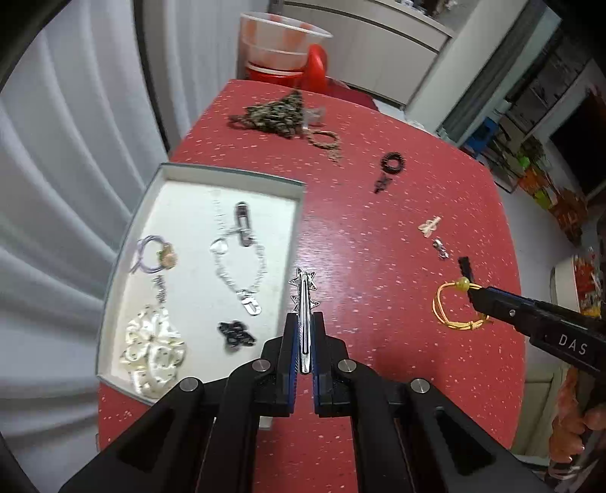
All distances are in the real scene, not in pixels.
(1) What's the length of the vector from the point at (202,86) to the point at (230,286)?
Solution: 71.9 cm.
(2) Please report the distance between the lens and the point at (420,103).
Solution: 126.5 cm.
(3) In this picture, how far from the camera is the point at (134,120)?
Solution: 32.7 cm.
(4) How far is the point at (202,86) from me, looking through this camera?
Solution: 56.1 cm.
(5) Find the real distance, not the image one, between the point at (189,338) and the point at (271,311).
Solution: 9.9 cm.
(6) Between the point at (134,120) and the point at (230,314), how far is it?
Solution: 45.5 cm.
